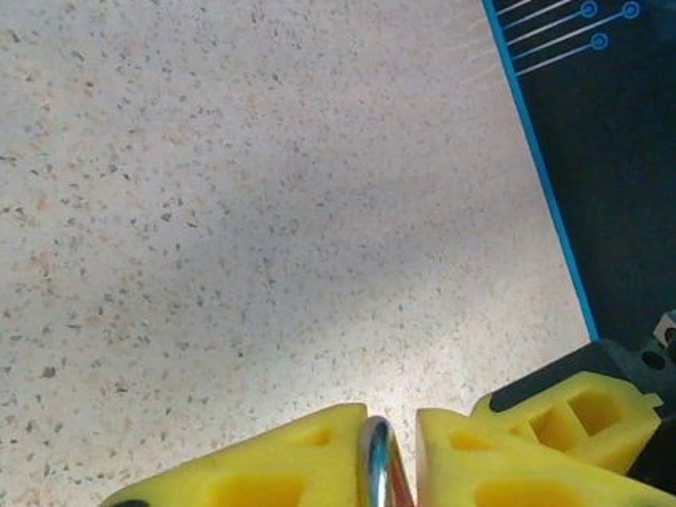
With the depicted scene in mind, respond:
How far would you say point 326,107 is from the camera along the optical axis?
34.5 cm

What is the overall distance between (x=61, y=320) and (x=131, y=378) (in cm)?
3.0

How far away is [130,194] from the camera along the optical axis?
0.752 ft

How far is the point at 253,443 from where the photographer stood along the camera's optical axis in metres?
0.079

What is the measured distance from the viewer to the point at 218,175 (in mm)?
266

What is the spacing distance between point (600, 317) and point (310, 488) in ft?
2.262

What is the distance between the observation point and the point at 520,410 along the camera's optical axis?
149 mm

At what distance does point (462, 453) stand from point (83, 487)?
0.509 ft

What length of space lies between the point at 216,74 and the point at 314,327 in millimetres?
123

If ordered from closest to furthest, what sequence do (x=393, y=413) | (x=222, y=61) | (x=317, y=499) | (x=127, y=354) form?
1. (x=317, y=499)
2. (x=127, y=354)
3. (x=222, y=61)
4. (x=393, y=413)

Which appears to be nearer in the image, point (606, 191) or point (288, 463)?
point (288, 463)

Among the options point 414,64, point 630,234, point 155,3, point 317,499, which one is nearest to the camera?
point 317,499

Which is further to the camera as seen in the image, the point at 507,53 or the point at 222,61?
the point at 507,53

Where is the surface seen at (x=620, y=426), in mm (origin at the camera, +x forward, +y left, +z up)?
(140, -65, -40)

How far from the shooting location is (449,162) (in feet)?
1.509

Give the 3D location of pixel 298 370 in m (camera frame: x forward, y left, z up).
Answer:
(0.277, 0.017, -0.050)

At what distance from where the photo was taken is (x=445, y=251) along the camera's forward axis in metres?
0.419

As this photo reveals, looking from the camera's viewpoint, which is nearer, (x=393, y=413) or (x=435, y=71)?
(x=393, y=413)

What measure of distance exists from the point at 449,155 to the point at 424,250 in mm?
102

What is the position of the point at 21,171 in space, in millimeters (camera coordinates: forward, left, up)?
(199, 98, 26)

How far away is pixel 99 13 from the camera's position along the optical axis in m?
0.236

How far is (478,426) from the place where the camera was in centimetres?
8.2

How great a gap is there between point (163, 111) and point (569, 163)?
0.540 metres
